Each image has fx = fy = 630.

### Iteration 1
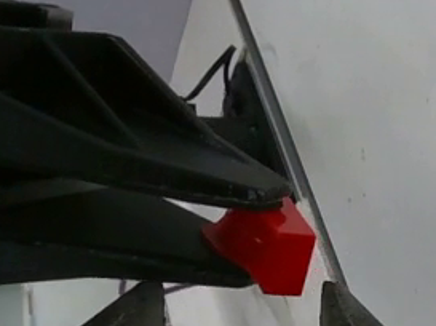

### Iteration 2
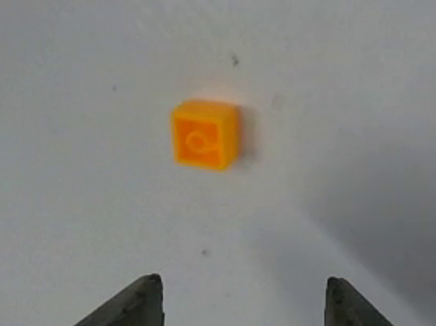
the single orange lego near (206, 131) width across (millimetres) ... 19
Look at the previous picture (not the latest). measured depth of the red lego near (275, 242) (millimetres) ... 142
